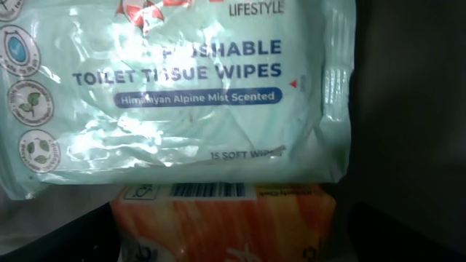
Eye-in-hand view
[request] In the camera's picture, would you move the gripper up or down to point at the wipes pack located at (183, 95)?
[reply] up
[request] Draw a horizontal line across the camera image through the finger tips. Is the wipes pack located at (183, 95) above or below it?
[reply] above
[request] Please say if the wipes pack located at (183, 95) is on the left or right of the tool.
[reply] left
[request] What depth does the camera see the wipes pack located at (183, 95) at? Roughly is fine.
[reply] 71mm
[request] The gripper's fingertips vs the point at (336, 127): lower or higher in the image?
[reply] lower
